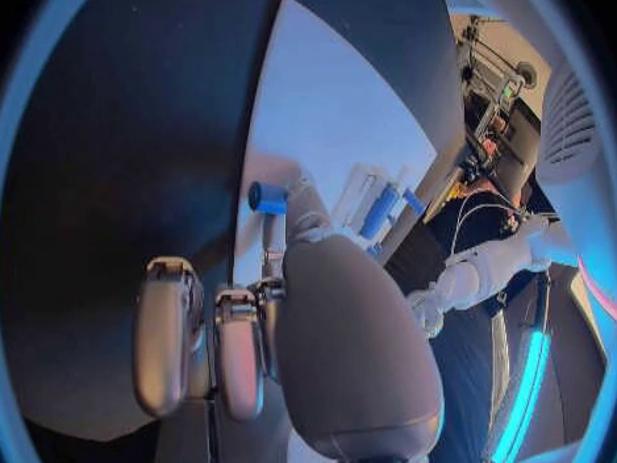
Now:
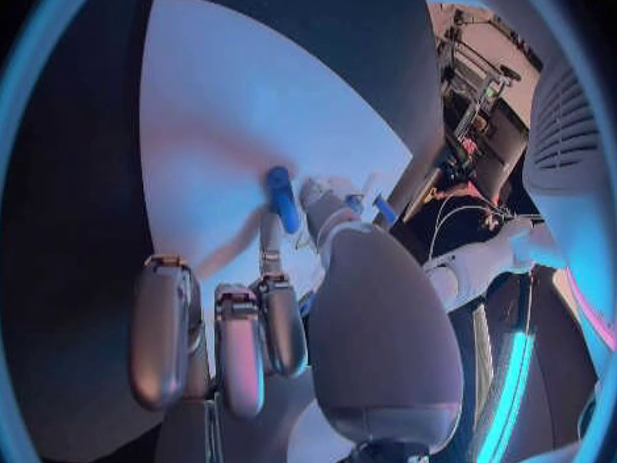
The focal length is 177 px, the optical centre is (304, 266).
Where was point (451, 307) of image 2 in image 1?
[472, 302]
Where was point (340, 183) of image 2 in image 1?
[379, 170]
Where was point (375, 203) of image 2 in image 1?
[405, 195]
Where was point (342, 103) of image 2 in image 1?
[385, 101]
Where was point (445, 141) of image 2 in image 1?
[466, 141]
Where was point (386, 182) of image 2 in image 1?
[414, 175]
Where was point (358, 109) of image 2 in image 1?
[396, 108]
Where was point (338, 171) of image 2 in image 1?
[378, 160]
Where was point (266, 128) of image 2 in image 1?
[333, 115]
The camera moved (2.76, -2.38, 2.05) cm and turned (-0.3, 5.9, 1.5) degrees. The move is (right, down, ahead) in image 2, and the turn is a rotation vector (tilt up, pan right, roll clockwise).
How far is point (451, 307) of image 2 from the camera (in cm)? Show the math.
Match in image 1: (472, 302)
Lens distortion: too large to triangulate
Estimated depth ≈ 31.6 cm
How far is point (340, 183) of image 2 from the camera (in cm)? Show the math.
Match in image 1: (379, 170)
Lens distortion: too large to triangulate
Estimated depth ≈ 17.0 cm
